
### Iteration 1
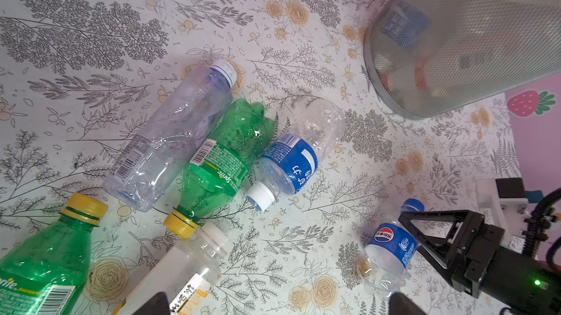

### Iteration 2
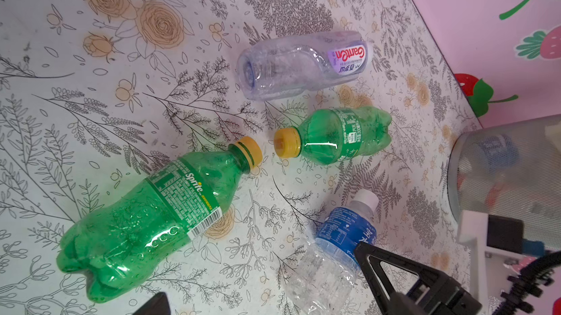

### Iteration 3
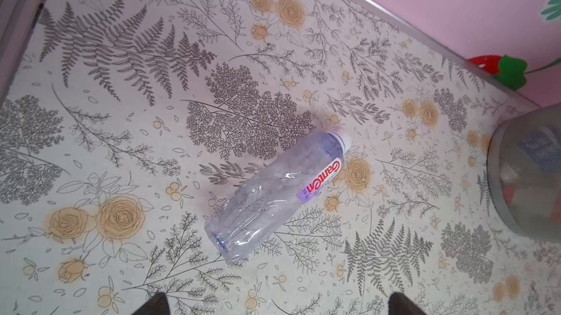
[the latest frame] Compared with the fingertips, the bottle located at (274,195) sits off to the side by 0.004 m to the left.
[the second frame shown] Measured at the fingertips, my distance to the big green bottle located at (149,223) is 0.114 m.
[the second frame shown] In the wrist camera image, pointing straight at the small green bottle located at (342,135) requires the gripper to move up.
